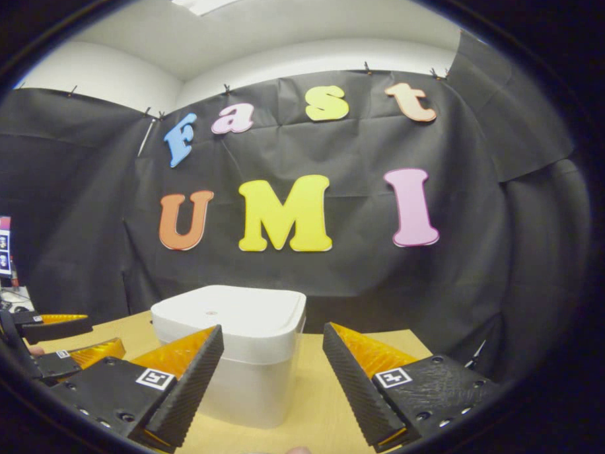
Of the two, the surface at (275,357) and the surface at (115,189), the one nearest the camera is the surface at (275,357).
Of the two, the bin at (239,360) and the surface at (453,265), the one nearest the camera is the bin at (239,360).
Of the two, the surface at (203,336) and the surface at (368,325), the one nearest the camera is the surface at (203,336).
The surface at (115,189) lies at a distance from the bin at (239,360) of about 1246 mm.
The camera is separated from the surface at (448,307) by 571 mm.
